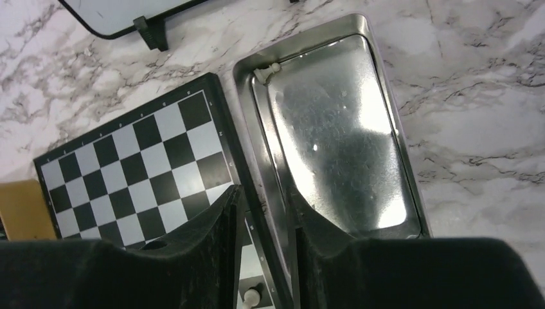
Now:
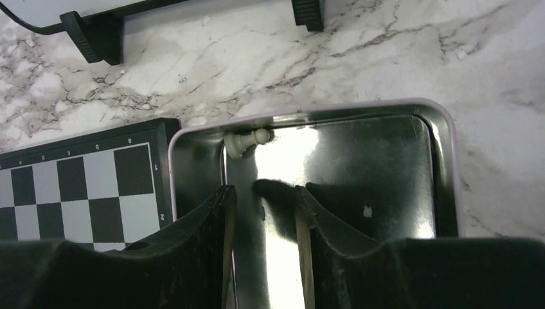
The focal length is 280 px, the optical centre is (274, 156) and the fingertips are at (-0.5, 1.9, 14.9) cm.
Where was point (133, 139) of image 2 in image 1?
[191, 90]
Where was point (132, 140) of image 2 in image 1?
[190, 92]
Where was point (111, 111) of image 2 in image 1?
[164, 83]
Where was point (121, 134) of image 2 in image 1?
[181, 90]
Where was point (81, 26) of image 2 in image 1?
[147, 24]
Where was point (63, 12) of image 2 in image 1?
[135, 18]
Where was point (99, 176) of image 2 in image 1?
[169, 123]
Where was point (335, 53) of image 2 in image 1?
[308, 12]
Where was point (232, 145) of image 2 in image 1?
[260, 74]
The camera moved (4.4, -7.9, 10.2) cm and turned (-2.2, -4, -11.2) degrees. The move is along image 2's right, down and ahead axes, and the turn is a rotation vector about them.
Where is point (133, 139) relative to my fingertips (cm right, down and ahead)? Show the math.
Same point in image 1: (191, 90)
Lens distortion: small
With the camera's turn undone = (191, 90) rotated by (2.2, 4, 11.2) degrees = (226, 67)
Parallax in x = 226 - 133 = 93 px
Pixels from centre = 226 - 274 = -48 px
Depth = (focal length × move right - pixels from centre × move ahead) / parallax = (280 × 4.4 - (-48) × 10.2) / 93 = (1232 - (-489.6)) / 93 = 1721.6 / 93 = 18.5 cm
Right of the camera = (x - centre x) × depth / focal length = (133 - 274) × 18.5 / 280 = -9.3 cm
Down from the camera = (y - centre y) × depth / focal length = (139 - 156) × 18.5 / 280 = -1.1 cm
Offset = (right, down, depth) - fingertips = (-9.3, -1.1, 18.5) - (-0.5, 1.9, 14.9) = (-8.8, -3.0, 3.6) cm
Would closing now pinch that exact spot? no
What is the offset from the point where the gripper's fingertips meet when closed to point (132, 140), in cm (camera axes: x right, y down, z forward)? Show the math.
Same point in image 1: (190, 92)
Lens distortion: small
With the camera's turn undone = (190, 92) rotated by (2.2, 4, 11.2) degrees = (225, 69)
Parallax in x = 225 - 132 = 93 px
Pixels from centre = 225 - 274 = -49 px
Depth = (focal length × move right - pixels from centre × move ahead) / parallax = (280 × 4.4 - (-49) × 10.2) / 93 = (1232 - (-499.8)) / 93 = 1731.8 / 93 = 18.6 cm
Right of the camera = (x - centre x) × depth / focal length = (132 - 274) × 18.6 / 280 = -9.4 cm
Down from the camera = (y - centre y) × depth / focal length = (140 - 156) × 18.6 / 280 = -1.1 cm
Offset = (right, down, depth) - fingertips = (-9.4, -1.1, 18.6) - (-0.5, 1.9, 14.9) = (-8.9, -3.0, 3.7) cm
Would closing now pinch that exact spot? no
